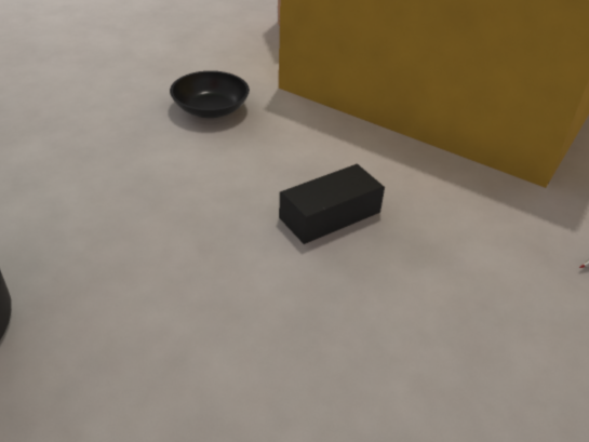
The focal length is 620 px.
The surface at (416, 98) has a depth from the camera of 592 mm.
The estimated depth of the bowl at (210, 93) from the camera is 660 mm.
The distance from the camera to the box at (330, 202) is 490 mm.
